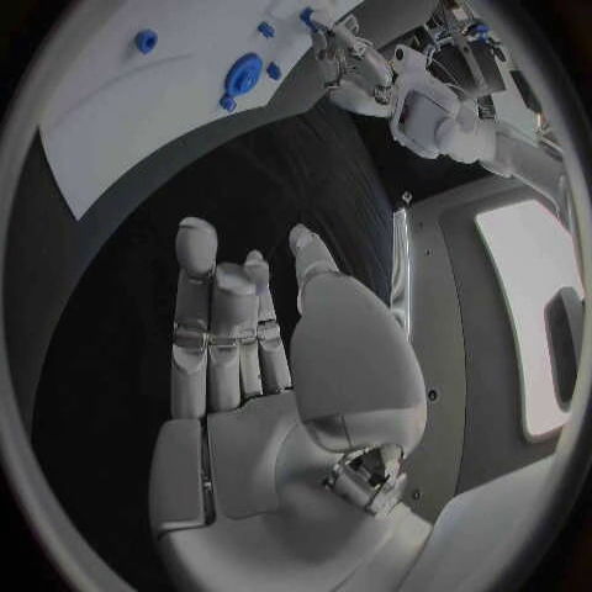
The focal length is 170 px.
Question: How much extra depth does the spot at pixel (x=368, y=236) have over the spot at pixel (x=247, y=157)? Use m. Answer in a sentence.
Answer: The spot at pixel (x=368, y=236) is farther by 0.75 m.

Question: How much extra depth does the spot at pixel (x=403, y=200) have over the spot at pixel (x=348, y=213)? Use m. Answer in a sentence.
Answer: The spot at pixel (x=403, y=200) is farther by 0.99 m.

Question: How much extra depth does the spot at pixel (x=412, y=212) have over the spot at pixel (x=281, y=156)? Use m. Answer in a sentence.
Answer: The spot at pixel (x=412, y=212) is farther by 1.21 m.

